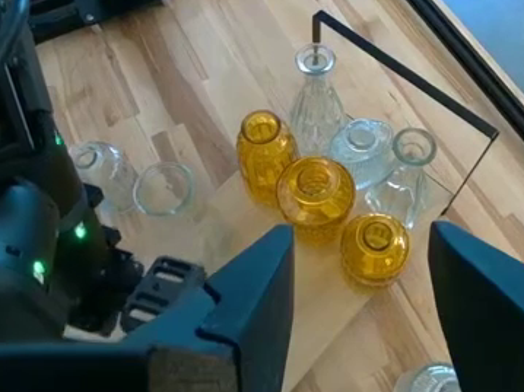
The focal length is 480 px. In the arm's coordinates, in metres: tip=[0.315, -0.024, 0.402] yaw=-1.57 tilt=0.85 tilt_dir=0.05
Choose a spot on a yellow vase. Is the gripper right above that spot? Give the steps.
Yellow vase: pixel (269, 153)
Where the gripper would land: (350, 372)
Offset right in the picture ≈ -0.071 m
Offset up in the picture ≈ 0.174 m
Picture right, in the arm's axes = (cos(yaw), sin(yaw)) = (cos(-1.57), sin(-1.57)) = (0.001, -1.000)
Picture up, in the arm's axes = (-sin(yaw), cos(yaw)) = (1.000, 0.001)
Move = offset right · picture right + offset up · picture up = -0.071 · (0.001, -1.000) + 0.174 · (1.000, 0.001) = (0.174, 0.071) m
New position = tip + move = (0.315, -0.024) + (0.174, 0.071) = (0.489, 0.047) m
Distance to move = √(0.174² + 0.071²) = 0.188 m
Lined up (within 0.02 m)? 0.188 ≥ 0.02, so no
